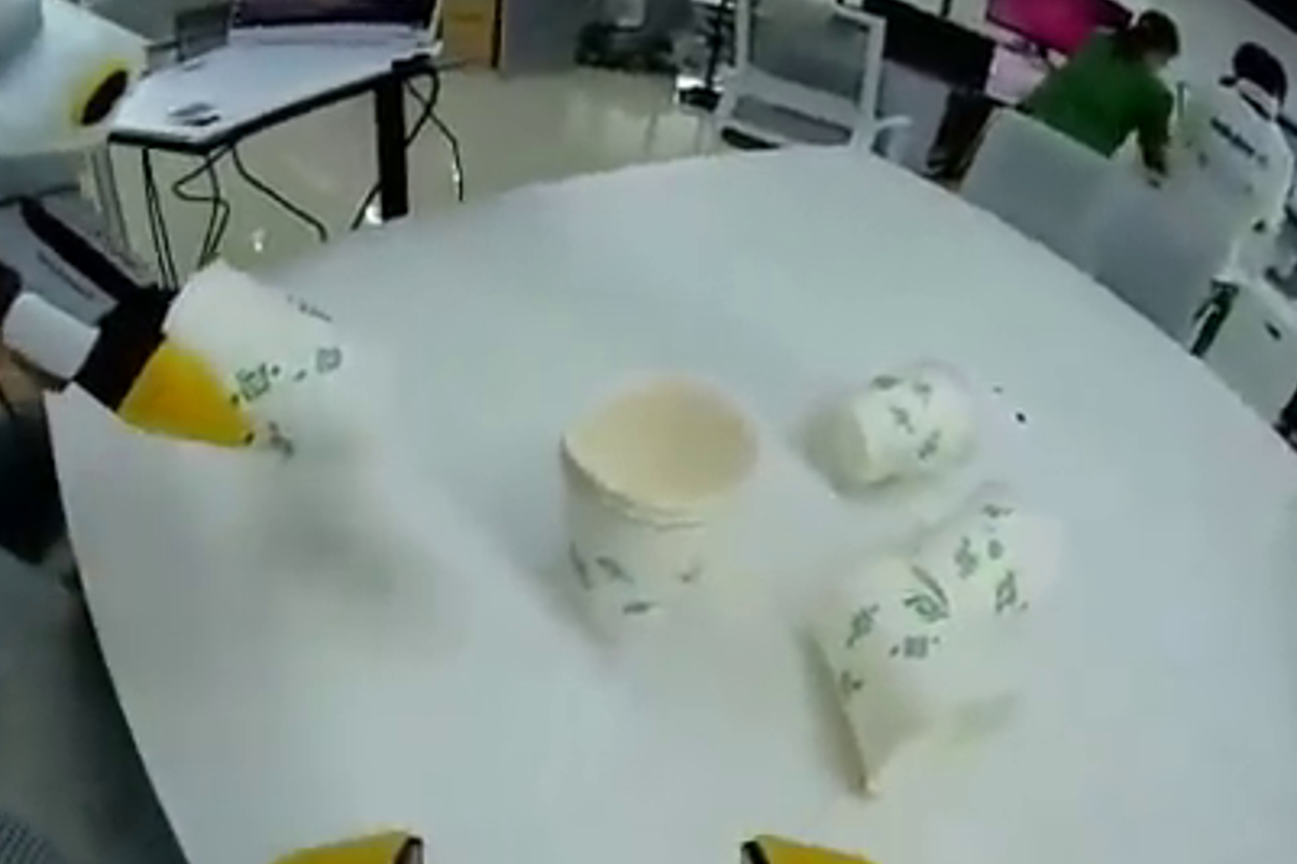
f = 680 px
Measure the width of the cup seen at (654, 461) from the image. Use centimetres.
6.0 centimetres
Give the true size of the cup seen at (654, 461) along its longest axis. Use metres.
I'd say 0.084 metres.
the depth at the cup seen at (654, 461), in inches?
Roughly 9.1 inches.
